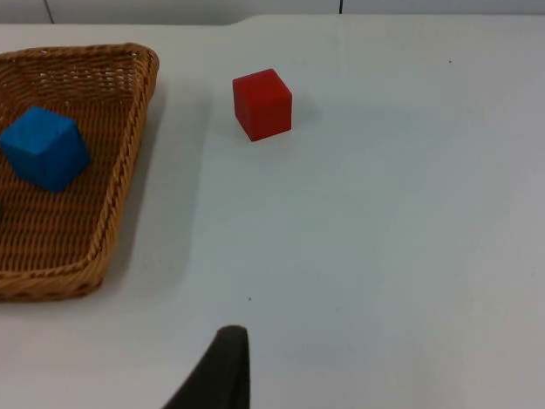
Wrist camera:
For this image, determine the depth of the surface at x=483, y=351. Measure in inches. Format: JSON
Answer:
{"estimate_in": 16.1}
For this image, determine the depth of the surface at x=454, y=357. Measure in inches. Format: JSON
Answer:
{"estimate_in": 16.0}
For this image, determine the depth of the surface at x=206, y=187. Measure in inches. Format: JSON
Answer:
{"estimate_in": 20.7}
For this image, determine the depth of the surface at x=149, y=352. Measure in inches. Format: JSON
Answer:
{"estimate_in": 16.2}
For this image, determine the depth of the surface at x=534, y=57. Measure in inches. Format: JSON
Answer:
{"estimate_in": 26.1}
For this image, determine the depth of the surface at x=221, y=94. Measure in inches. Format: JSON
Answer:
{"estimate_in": 24.5}
